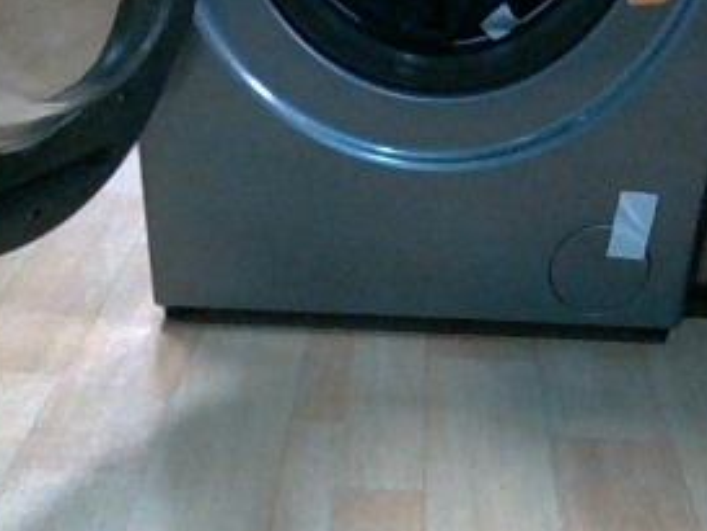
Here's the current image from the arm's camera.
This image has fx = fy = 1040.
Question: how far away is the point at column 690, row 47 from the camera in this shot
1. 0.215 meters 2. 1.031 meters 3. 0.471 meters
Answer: 2

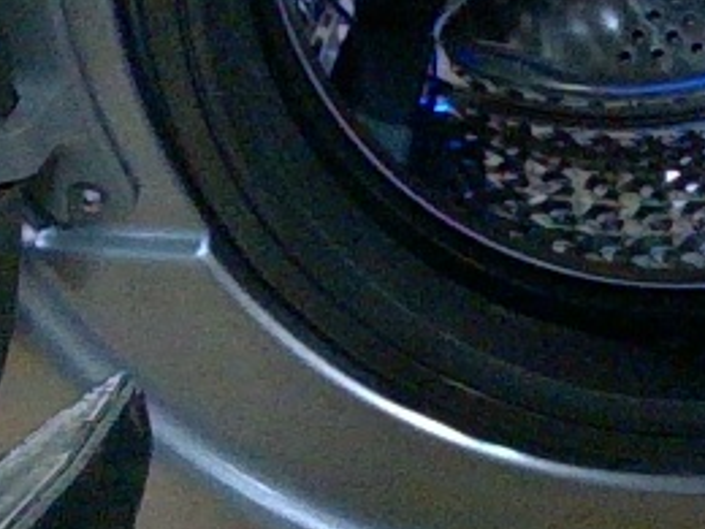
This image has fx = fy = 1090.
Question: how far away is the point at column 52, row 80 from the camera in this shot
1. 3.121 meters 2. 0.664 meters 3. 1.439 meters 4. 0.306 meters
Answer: 4

